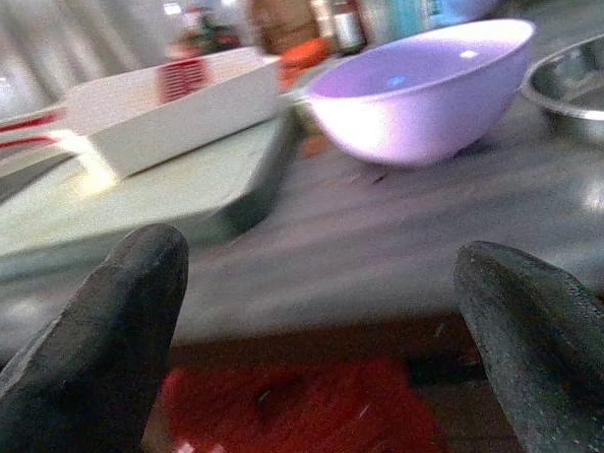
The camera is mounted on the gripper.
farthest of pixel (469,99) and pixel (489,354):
Pixel (469,99)
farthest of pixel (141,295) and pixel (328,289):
Pixel (328,289)
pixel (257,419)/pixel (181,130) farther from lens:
Pixel (257,419)
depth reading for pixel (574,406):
6.2 centimeters
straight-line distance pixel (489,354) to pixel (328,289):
13.2 centimeters
